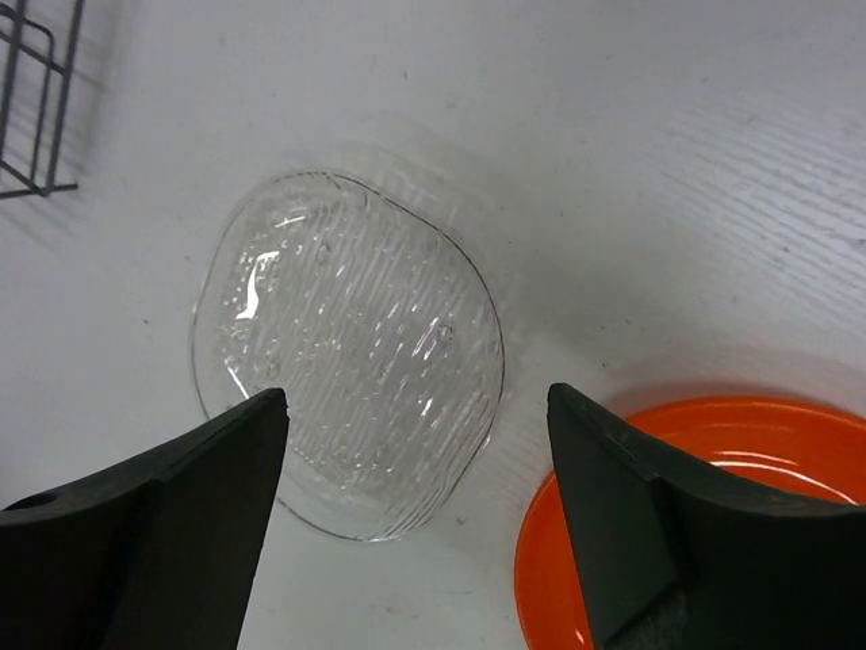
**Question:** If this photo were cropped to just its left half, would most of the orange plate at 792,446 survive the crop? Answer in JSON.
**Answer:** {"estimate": "no"}

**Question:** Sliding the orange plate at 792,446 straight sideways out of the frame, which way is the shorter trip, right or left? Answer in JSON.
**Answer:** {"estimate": "right"}

